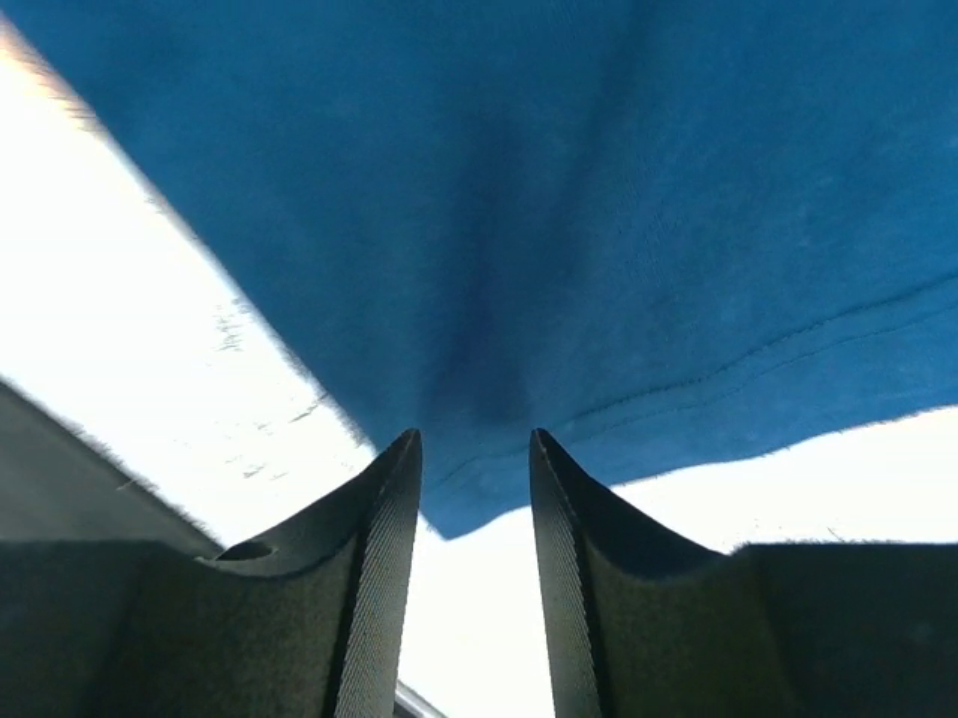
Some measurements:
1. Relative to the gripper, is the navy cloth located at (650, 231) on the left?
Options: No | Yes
No
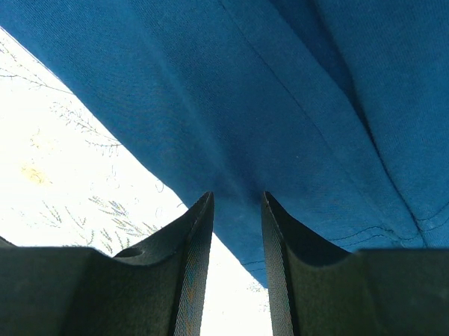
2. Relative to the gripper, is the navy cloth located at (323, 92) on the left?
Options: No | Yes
No
